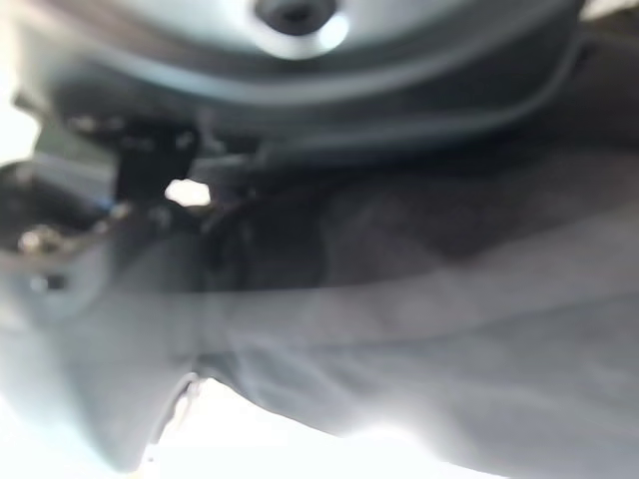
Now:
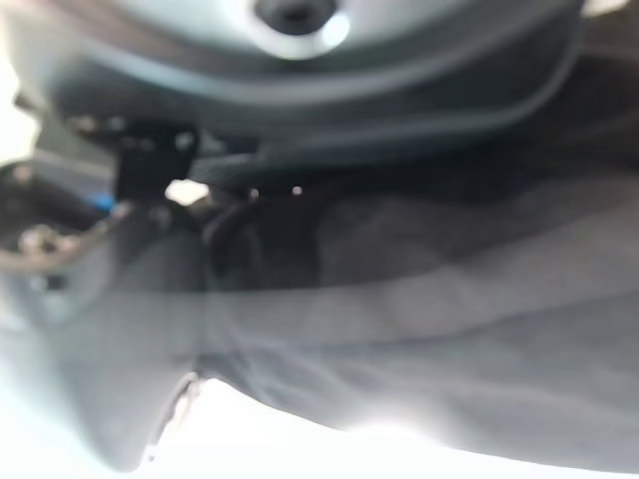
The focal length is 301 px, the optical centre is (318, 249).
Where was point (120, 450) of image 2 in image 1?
on the gripper
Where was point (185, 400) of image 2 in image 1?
on the gripper
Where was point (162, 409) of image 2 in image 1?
on the gripper
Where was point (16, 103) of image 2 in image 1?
on the gripper
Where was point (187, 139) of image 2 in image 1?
on the gripper
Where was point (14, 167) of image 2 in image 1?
on the gripper
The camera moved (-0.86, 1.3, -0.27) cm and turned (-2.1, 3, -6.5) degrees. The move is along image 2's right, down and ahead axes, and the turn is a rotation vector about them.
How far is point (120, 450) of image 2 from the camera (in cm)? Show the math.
In image 1: it moves with the camera, so can't triangulate
Depth ≈ 6.1 cm
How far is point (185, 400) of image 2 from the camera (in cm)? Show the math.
In image 1: it moves with the camera, so can't triangulate
Depth ≈ 7.9 cm
